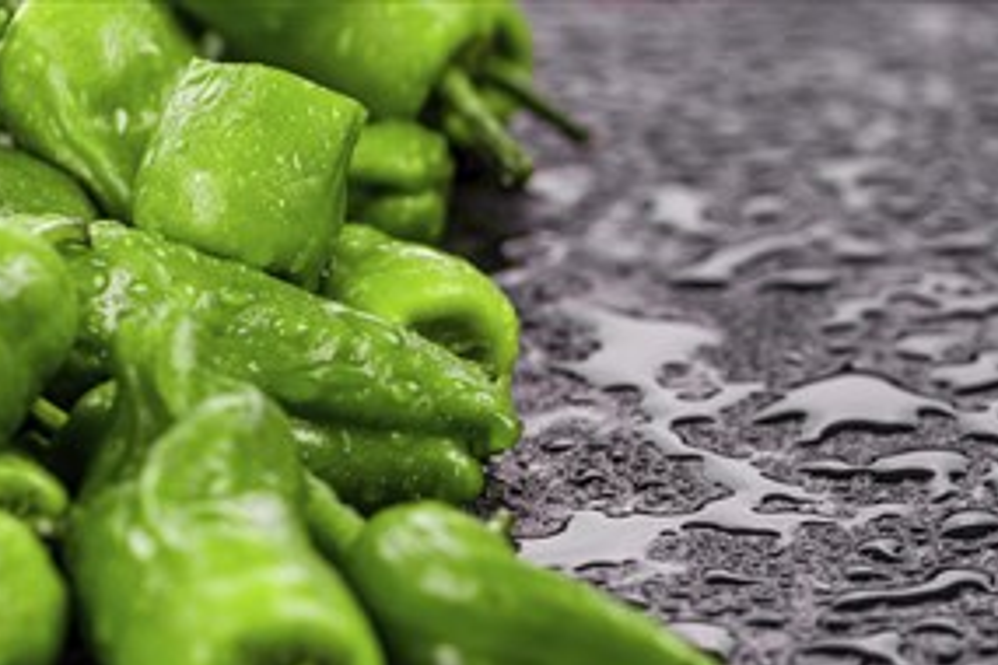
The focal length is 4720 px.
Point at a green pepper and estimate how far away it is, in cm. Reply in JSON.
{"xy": [288, 344], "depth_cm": 59.2}
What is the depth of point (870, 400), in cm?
66.1
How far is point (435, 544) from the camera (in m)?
0.536
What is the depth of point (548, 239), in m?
0.741
